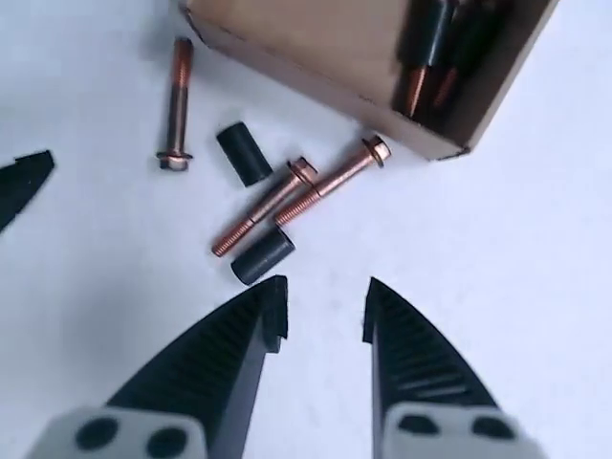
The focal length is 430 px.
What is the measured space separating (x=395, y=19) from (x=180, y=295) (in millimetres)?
200

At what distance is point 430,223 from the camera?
0.822 ft

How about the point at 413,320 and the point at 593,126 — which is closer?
the point at 413,320

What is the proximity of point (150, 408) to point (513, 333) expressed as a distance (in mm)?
229

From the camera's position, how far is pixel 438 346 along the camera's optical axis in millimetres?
102

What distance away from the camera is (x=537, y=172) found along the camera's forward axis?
0.816 feet

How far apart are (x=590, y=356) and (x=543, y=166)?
4.52 inches

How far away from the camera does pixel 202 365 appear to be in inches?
3.68

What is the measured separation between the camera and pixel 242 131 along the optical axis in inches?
9.11

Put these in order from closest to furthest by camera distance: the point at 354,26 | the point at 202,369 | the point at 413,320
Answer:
1. the point at 202,369
2. the point at 413,320
3. the point at 354,26

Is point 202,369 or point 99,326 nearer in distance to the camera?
point 202,369

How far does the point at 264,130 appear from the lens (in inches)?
9.75

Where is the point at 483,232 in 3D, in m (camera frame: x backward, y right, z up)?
(-0.251, 0.097, -0.002)

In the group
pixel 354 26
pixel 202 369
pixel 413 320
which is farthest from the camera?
pixel 354 26

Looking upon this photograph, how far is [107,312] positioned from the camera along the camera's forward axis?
255mm

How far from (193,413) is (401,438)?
38 mm

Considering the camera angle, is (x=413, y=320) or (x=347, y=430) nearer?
(x=413, y=320)

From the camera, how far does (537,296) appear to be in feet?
0.83

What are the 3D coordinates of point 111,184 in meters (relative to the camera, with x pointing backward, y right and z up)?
(-0.251, -0.118, 0.026)

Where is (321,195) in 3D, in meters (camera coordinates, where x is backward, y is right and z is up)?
(-0.239, 0.004, 0.019)

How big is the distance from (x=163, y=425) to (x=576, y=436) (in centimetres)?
27.4

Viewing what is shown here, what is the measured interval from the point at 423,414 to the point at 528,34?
176mm

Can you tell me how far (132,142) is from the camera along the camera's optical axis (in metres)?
0.25
